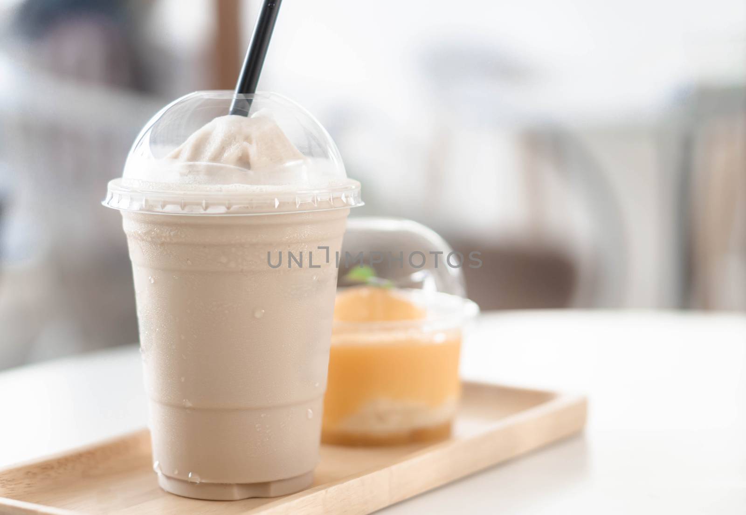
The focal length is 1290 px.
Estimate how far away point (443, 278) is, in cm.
64.3
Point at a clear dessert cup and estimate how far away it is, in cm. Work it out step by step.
Location: (394, 339)
Edges: (385, 444), (405, 221)
Size in the image = √((405 − 385)² + (444 − 221)²) = 224 px
Physical size ≈ 10.3 cm
Depth = focal length × physical size / size in the image = 1290 × 10.3 / 224 = 59.3 cm
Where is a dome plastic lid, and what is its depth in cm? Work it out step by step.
Location: (233, 160)
Edges: (125, 162), (340, 160)
Size in the image = √((340 − 125)² + (162 − 160)²) = 215 px
Physical size ≈ 8.1 cm
Depth = focal length × physical size / size in the image = 1290 × 8.1 / 215 = 48.6 cm
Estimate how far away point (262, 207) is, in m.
0.469
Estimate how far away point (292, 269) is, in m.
0.484
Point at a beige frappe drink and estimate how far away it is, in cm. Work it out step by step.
Location: (233, 288)
Edges: (231, 94), (237, 497)
Size in the image = √((237 − 231)² + (497 − 94)²) = 403 px
Physical size ≈ 15.2 cm
Depth = focal length × physical size / size in the image = 1290 × 15.2 / 403 = 48.7 cm
